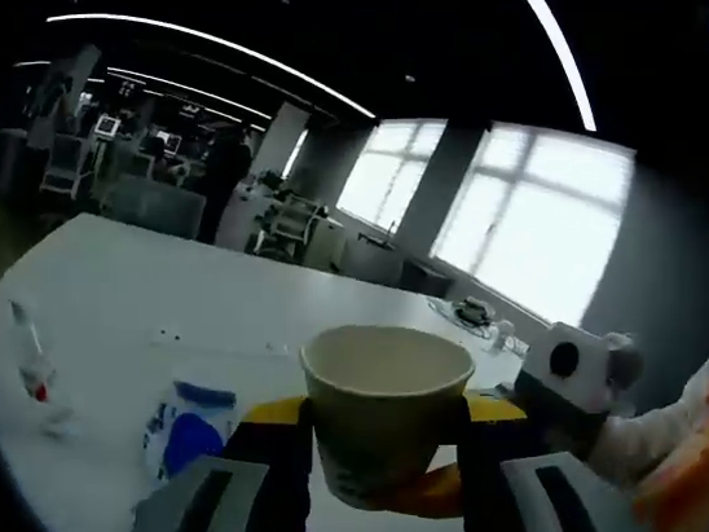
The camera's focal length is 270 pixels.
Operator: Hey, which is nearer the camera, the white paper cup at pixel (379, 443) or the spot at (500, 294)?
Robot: That's the white paper cup at pixel (379, 443).
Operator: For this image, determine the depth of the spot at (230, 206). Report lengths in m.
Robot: It's roughly 2.83 m from the lens.
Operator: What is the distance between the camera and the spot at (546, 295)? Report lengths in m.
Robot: Close to 1.82 m.
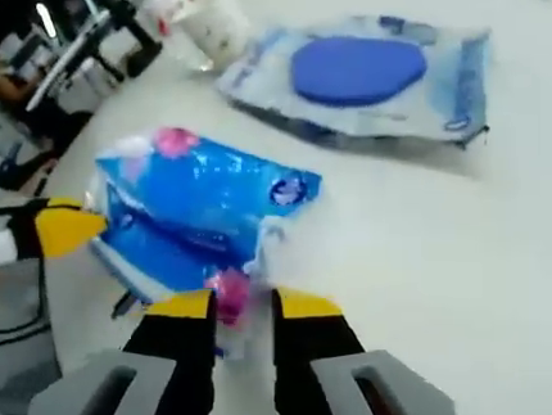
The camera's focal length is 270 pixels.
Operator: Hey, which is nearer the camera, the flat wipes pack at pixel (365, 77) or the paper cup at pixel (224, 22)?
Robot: That's the flat wipes pack.
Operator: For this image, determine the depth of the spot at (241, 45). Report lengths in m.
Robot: It's roughly 0.23 m from the lens.
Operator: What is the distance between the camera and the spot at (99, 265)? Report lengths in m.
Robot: Close to 0.21 m.
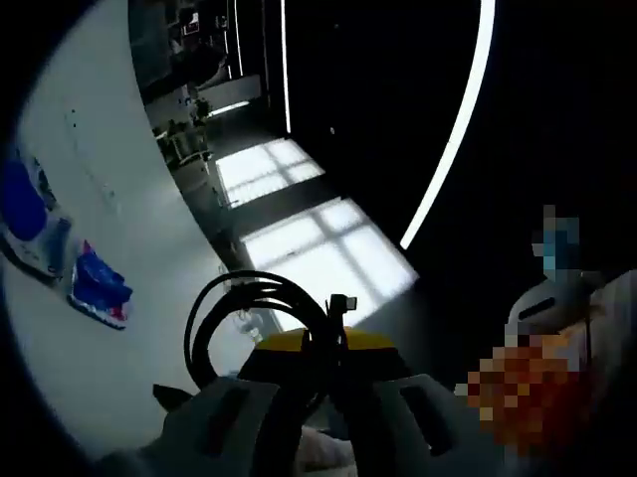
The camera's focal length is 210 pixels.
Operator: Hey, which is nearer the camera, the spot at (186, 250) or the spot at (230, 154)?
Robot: That's the spot at (186, 250).
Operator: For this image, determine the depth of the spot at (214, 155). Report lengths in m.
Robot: It's roughly 3.85 m from the lens.
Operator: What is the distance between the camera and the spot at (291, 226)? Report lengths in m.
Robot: Close to 2.91 m.
